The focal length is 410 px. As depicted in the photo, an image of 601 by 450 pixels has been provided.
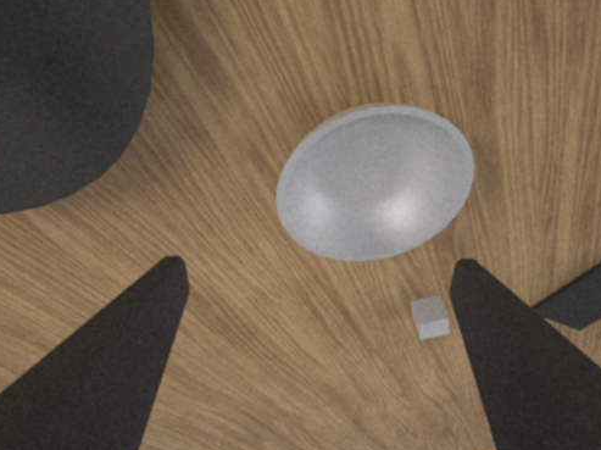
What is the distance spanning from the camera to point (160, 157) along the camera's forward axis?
0.593 feet

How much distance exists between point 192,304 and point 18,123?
0.450 ft

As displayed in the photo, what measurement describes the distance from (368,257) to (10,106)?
156 millimetres

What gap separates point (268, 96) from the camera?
16.5 centimetres

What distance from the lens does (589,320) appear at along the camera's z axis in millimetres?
308

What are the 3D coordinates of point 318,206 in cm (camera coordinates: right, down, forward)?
(0.9, -0.9, 19.5)

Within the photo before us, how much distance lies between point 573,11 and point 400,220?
0.105 meters

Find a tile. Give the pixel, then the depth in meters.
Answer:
[595,294], 0.283 meters

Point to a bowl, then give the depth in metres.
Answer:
(374, 182), 0.195 metres

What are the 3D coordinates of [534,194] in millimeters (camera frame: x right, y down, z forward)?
(125, -16, 215)

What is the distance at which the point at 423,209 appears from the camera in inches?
7.57

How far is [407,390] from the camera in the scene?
0.379 metres

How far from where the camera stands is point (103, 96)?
0.143 meters

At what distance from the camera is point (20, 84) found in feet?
0.493

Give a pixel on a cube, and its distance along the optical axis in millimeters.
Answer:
(429, 317), 262 millimeters

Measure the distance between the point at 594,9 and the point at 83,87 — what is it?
186mm

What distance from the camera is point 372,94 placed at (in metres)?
0.167
